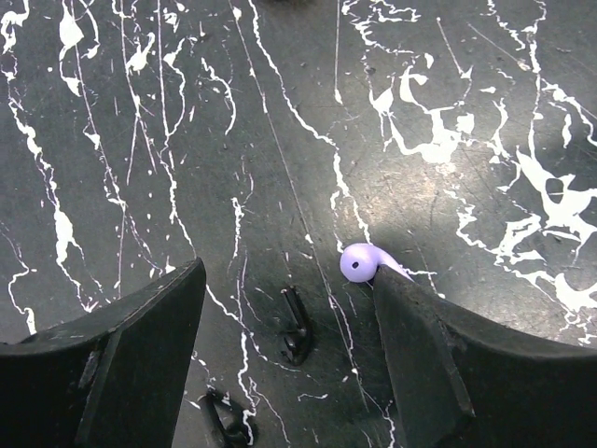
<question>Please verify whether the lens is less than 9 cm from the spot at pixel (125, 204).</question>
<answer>no</answer>
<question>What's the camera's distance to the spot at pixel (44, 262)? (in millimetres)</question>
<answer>approx. 196 mm</answer>
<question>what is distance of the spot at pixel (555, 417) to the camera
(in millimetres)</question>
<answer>approx. 51 mm</answer>
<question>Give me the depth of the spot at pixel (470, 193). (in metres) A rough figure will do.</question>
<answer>approx. 0.14 m</answer>
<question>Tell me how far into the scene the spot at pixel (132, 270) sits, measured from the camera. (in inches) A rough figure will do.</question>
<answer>approx. 7 in</answer>
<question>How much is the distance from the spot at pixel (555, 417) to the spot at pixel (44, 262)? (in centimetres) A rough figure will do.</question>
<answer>approx. 22 cm</answer>
